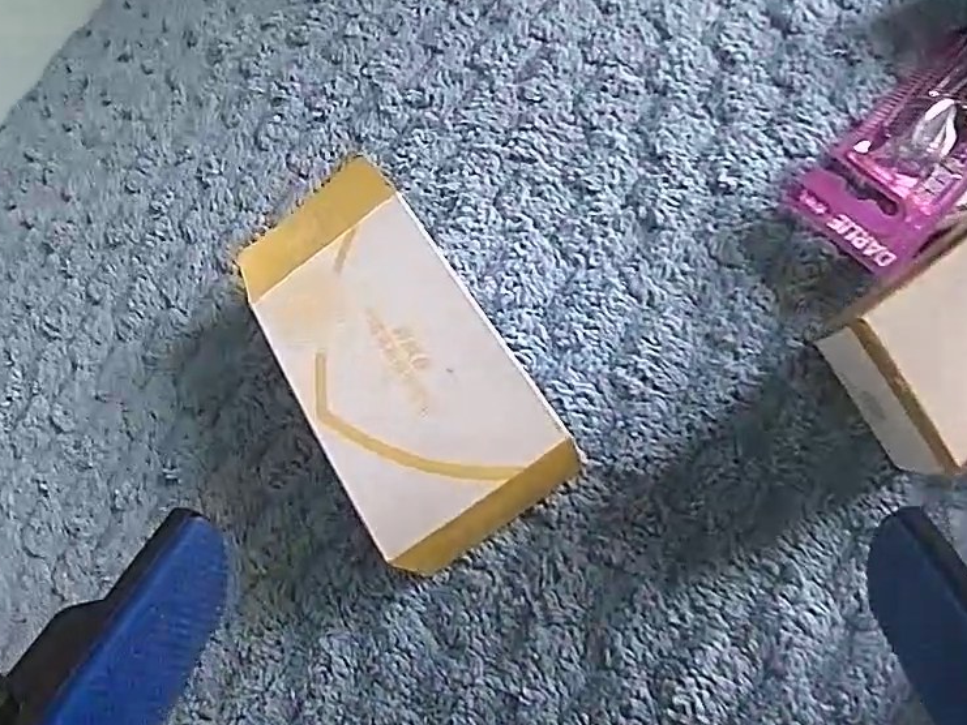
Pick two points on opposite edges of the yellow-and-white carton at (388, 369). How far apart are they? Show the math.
Actual size ≈ 6.0 cm
Edges: (309, 426), (478, 306)
Apparent size = √((478 - 309)² + (426 - 306)²) = 207 px
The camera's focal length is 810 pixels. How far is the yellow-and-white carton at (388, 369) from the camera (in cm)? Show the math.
Distance from the camera = focal length · actual size / apparent size = 810 · 6.0 / 207 = 23.5 cm
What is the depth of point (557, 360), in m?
0.253
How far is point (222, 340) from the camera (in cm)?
28.3
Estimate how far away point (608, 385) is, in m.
0.246
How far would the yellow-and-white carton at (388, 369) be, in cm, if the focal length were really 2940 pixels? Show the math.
Distance from the camera = focal length · actual size / apparent size = 2940 · 6.0 / 207 = 85.2 cm
